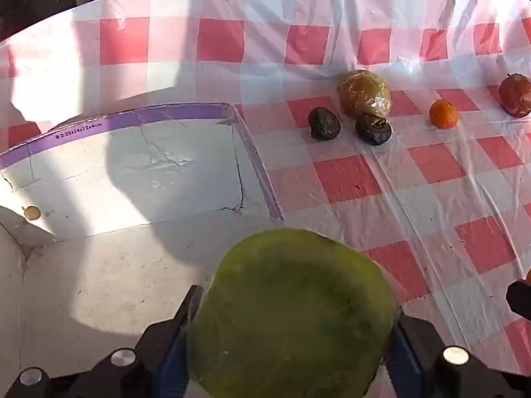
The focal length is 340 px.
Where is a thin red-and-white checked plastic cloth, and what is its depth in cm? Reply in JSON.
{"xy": [457, 210], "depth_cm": 31.7}
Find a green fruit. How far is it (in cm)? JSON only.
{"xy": [290, 326], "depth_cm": 9.1}
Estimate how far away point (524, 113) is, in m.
0.408
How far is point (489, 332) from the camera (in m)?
0.241
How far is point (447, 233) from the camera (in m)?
0.300
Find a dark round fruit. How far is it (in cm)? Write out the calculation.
Position in the image: (324, 124)
Edges: (319, 107), (329, 139)
Span in pixels = sqrt((329 - 319)^2 + (139 - 107)^2) = 34 px
Actual span: about 3.7 cm
Depth = focal length * actual span / span in pixels = 340 * 3.7 / 34 = 37.0 cm
